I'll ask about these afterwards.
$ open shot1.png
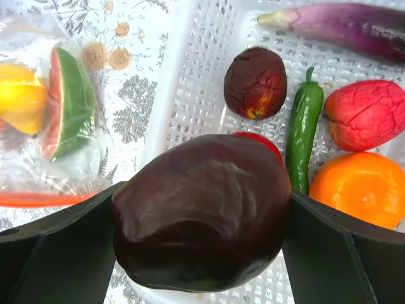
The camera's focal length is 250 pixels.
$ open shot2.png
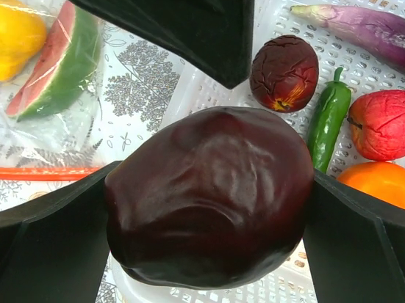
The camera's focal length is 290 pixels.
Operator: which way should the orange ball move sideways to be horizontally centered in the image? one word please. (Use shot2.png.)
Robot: Left.
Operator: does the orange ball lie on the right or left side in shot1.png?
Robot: Right.
